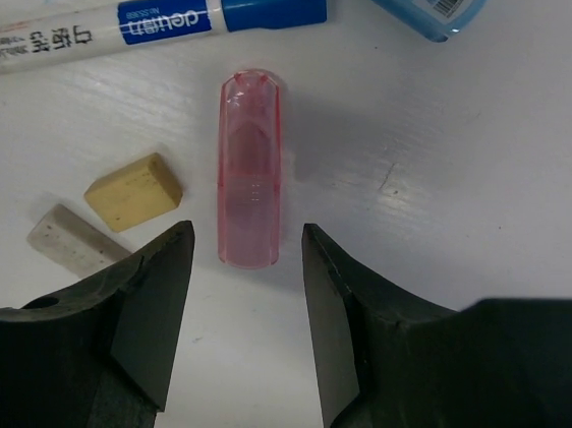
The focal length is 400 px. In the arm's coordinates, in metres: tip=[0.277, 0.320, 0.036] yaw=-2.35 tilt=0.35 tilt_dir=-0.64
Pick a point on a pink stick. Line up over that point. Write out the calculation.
Pink stick: pixel (249, 175)
Going straight down, the gripper lands at: (249, 208)
Gap right in the image: about 0.000 m
Gap up in the image: about 0.016 m
Image right, in the arm's axes = (cos(yaw), sin(yaw)) = (cos(-2.35), sin(-2.35)) = (-0.703, -0.711)
Image up, in the arm's axes = (-sin(yaw), cos(yaw)) = (0.711, -0.703)
Move = gap right * image right + gap up * image up = 0.000 * (-0.703, -0.711) + 0.016 * (0.711, -0.703) = (0.011, -0.011) m
Target = tip + move = (0.277, 0.320) + (0.011, -0.011) = (0.288, 0.309) m
Distance to move = sqrt(0.011^2 + (-0.011)^2) = 0.016 m
Lined up before the move (within 0.02 m)? 0.016 < 0.02, so yes
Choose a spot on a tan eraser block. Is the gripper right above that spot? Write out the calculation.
Tan eraser block: pixel (134, 191)
Going straight down, the gripper lands at: (249, 208)
Gap right in the image: about -0.044 m
Gap up in the image: about 0.009 m
Image right, in the arm's axes = (cos(yaw), sin(yaw)) = (cos(-2.35), sin(-2.35)) = (-0.703, -0.711)
Image up, in the arm's axes = (-sin(yaw), cos(yaw)) = (0.711, -0.703)
Move = gap right * image right + gap up * image up = -0.044 * (-0.703, -0.711) + 0.009 * (0.711, -0.703) = (0.037, 0.025) m
Target = tip + move = (0.277, 0.320) + (0.037, 0.025) = (0.314, 0.345) m
Distance to move = sqrt(0.037^2 + 0.025^2) = 0.045 m
Lined up (within 0.02 m)? 0.045 >= 0.02, so no
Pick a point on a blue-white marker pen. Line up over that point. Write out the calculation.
Blue-white marker pen: pixel (129, 26)
Going straight down, the gripper lands at: (249, 208)
Gap right in the image: about -0.035 m
Gap up in the image: about 0.071 m
Image right, in the arm's axes = (cos(yaw), sin(yaw)) = (cos(-2.35), sin(-2.35)) = (-0.703, -0.711)
Image up, in the arm's axes = (-sin(yaw), cos(yaw)) = (0.711, -0.703)
Move = gap right * image right + gap up * image up = -0.035 * (-0.703, -0.711) + 0.071 * (0.711, -0.703) = (0.075, -0.025) m
Target = tip + move = (0.277, 0.320) + (0.075, -0.025) = (0.352, 0.295) m
Distance to move = sqrt(0.075^2 + (-0.025)^2) = 0.079 m
Lined up before the move (within 0.02 m)? 0.079 >= 0.02, so no
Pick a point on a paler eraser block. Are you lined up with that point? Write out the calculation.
Paler eraser block: pixel (68, 238)
Going straight down, the gripper lands at: (249, 208)
Gap right in the image: about -0.079 m
Gap up in the image: about -0.016 m
Image right, in the arm's axes = (cos(yaw), sin(yaw)) = (cos(-2.35), sin(-2.35)) = (-0.703, -0.711)
Image up, in the arm's axes = (-sin(yaw), cos(yaw)) = (0.711, -0.703)
Move = gap right * image right + gap up * image up = -0.079 * (-0.703, -0.711) + (-0.016) * (0.711, -0.703) = (0.044, 0.067) m
Target = tip + move = (0.277, 0.320) + (0.044, 0.067) = (0.321, 0.387) m
Distance to move = sqrt(0.044^2 + 0.067^2) = 0.080 m
Lined up (within 0.02 m)? 0.080 >= 0.02, so no
